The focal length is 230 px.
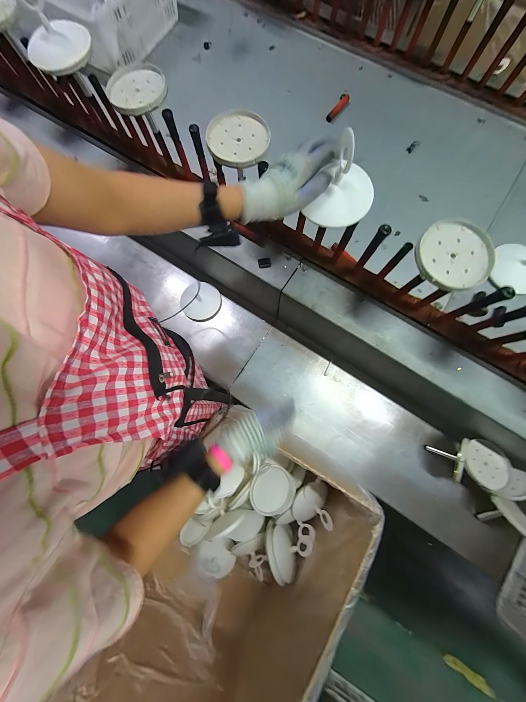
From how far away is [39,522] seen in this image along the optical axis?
0.476ft

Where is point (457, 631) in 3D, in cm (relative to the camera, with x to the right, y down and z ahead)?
(87.3, 125.5, 103.9)

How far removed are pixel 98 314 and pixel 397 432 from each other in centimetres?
73.3

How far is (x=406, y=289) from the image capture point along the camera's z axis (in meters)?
0.49

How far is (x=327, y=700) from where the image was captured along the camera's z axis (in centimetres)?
93.5

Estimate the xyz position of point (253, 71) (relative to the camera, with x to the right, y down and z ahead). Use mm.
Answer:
(-30, -856, 711)

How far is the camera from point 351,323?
532mm

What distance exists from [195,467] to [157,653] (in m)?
0.65

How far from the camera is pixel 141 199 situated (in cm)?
31.5

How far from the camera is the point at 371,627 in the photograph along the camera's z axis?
3.824 feet

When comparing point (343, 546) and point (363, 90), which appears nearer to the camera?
point (343, 546)

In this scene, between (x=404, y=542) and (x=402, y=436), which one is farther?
(x=404, y=542)

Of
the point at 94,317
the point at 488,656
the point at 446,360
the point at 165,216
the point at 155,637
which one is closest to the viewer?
the point at 94,317

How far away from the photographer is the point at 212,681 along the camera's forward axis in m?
0.59

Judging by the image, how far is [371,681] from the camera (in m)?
1.04

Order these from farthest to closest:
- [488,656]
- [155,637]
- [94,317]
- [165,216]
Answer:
[488,656]
[155,637]
[165,216]
[94,317]

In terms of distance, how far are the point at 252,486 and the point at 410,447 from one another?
17.58 inches

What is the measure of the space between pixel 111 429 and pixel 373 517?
0.52m

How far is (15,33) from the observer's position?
50.1cm

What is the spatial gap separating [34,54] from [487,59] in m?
1.27

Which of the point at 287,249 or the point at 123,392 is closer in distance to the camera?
the point at 123,392

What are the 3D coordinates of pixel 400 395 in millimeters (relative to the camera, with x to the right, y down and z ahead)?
(388, 126, 654)

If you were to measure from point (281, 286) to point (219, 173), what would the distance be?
276 millimetres
